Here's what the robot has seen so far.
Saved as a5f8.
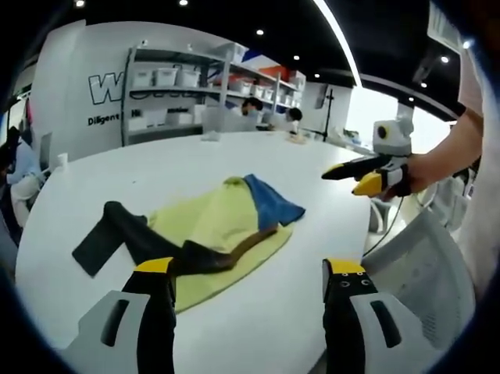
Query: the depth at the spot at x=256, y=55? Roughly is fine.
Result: 316 centimetres
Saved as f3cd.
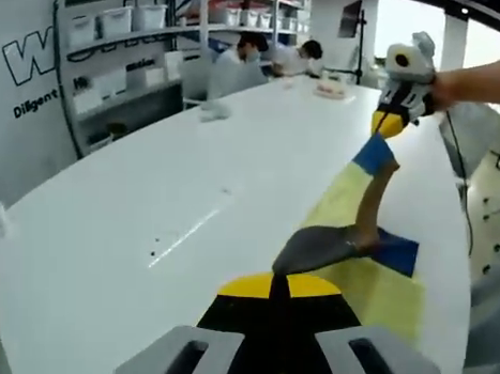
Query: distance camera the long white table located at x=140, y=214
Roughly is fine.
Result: 48 centimetres
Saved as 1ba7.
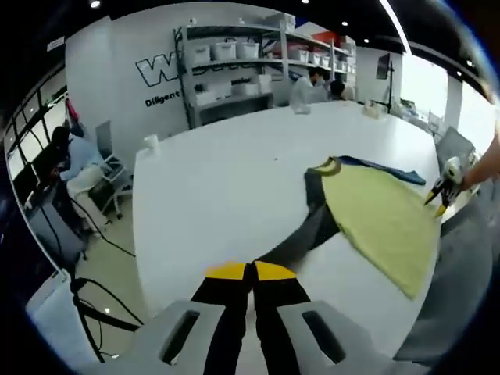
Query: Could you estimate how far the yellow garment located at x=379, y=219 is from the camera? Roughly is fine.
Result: 31 centimetres
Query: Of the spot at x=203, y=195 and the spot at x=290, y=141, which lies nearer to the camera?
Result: the spot at x=203, y=195
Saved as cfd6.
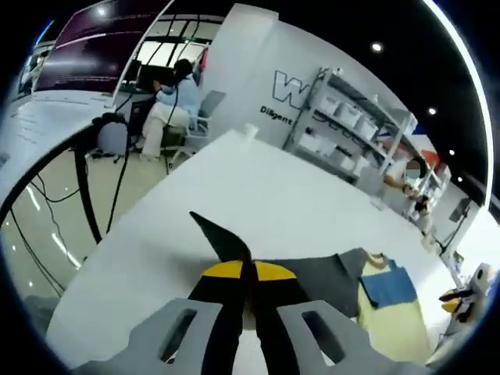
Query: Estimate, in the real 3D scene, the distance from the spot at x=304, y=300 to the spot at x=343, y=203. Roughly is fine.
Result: 69 centimetres
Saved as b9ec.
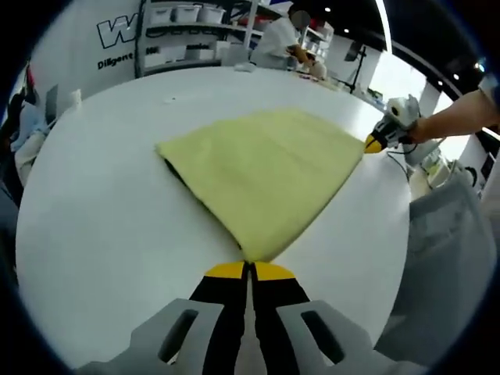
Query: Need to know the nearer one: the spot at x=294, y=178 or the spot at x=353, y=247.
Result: the spot at x=353, y=247
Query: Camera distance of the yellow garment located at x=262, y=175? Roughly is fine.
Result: 20 centimetres
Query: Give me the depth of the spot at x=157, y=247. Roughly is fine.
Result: 12 centimetres
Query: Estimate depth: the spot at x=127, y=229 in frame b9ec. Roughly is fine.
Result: 13 centimetres
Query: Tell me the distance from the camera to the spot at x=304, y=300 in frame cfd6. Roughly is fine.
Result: 6 centimetres
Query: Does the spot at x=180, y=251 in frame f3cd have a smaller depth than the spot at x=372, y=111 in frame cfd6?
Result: yep
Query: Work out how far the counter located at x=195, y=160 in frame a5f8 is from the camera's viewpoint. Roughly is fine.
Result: 65 centimetres
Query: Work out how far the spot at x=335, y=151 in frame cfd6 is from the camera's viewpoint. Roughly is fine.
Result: 238 centimetres
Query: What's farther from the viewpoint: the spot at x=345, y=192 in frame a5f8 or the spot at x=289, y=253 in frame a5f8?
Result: the spot at x=345, y=192 in frame a5f8
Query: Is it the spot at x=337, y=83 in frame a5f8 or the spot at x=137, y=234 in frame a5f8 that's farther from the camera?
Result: the spot at x=337, y=83 in frame a5f8
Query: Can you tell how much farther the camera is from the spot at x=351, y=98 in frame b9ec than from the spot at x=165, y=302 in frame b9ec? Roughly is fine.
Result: 96 centimetres
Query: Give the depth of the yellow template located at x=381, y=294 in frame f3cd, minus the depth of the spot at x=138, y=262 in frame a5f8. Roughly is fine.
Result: 10 centimetres
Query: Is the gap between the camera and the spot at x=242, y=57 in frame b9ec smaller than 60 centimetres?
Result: nope
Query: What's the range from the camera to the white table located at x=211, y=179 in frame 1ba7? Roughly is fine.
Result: 48 centimetres
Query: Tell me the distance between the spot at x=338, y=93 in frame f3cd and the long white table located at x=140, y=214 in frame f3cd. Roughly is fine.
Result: 127 centimetres
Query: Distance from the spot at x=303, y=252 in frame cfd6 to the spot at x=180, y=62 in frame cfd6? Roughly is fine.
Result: 199 centimetres
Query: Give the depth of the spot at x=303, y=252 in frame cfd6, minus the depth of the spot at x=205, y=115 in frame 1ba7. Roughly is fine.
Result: -205 centimetres
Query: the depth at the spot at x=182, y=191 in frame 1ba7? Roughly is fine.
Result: 45 centimetres
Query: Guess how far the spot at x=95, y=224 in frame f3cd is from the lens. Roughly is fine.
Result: 44 centimetres
